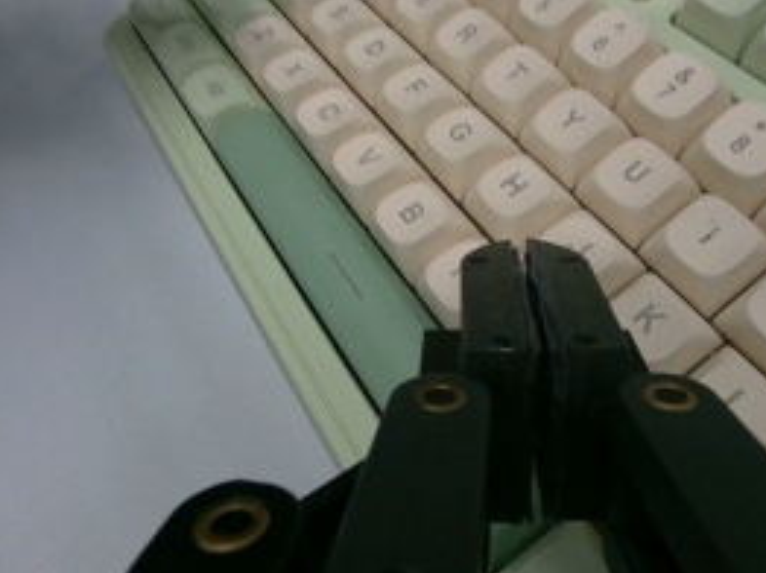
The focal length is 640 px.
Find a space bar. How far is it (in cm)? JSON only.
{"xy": [372, 314], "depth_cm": 12.0}
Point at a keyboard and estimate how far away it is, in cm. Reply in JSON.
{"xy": [454, 74], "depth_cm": 15.1}
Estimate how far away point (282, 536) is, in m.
0.054
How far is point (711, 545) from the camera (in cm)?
4.9
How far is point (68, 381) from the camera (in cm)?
15.8
